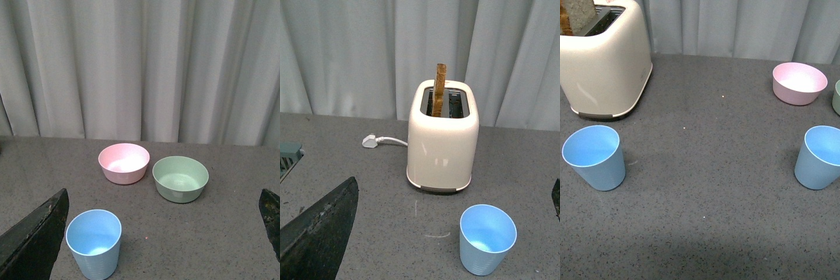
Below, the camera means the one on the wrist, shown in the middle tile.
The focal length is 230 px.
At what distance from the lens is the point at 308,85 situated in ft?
2.35

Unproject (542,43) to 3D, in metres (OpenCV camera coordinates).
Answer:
(0.300, -0.237, 0.556)

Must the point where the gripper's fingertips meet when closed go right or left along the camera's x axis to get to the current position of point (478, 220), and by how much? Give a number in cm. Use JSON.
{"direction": "right", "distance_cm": 7.6}

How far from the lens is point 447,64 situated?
24.36 inches

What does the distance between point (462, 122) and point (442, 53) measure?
287 millimetres

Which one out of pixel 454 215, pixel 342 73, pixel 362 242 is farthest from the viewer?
pixel 342 73

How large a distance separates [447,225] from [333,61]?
1.763ft

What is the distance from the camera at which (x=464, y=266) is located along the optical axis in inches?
13.81

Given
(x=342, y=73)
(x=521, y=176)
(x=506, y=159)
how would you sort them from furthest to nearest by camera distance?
(x=342, y=73)
(x=506, y=159)
(x=521, y=176)

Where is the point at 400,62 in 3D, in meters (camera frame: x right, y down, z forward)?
(-0.053, -0.209, 0.631)

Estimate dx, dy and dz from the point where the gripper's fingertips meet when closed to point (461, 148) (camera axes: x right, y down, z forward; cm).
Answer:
(5.7, -0.5, 30.6)

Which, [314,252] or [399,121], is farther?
[399,121]

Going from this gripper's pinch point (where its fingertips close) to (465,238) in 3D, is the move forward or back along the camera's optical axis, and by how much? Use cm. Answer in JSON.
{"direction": "forward", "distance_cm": 20.3}

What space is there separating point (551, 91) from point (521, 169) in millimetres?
258

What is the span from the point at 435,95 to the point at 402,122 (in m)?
0.34

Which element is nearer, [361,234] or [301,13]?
[361,234]

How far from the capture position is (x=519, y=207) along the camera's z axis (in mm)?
445

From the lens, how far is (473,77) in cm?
62.1

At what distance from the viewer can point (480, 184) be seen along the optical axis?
0.50m

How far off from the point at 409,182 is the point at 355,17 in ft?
1.39

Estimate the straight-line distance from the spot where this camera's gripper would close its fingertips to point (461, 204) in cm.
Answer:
37.2

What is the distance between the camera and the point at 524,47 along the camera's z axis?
56.0 centimetres

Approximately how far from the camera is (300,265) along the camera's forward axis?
65 mm

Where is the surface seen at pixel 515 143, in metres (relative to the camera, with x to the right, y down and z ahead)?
(0.268, 0.011, 0.639)

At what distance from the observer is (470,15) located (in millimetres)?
561

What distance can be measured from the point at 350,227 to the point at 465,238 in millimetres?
249
